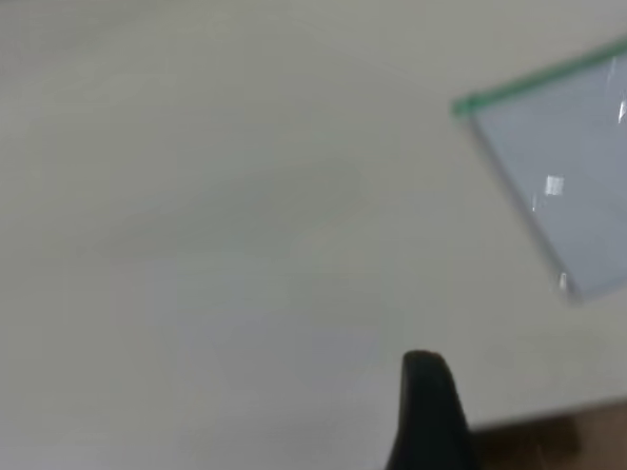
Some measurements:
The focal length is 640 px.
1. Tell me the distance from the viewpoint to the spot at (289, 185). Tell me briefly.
63.5 centimeters from the camera.
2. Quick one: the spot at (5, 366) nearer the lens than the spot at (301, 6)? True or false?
True
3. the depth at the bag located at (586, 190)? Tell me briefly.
Roughly 62.4 centimeters from the viewpoint.
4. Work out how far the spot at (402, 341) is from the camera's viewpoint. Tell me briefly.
Approximately 57.1 centimeters.
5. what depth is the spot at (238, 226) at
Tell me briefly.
About 62.0 centimeters.
